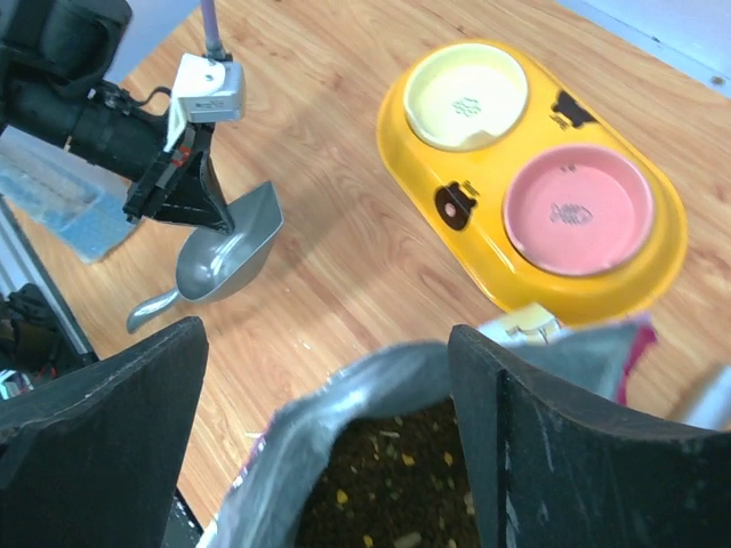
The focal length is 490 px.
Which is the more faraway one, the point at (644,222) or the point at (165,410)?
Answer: The point at (644,222)
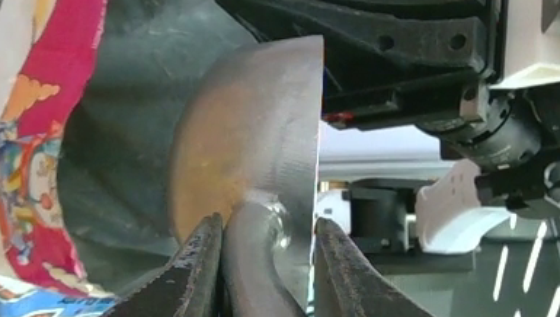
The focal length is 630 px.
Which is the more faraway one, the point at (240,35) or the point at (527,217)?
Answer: The point at (527,217)
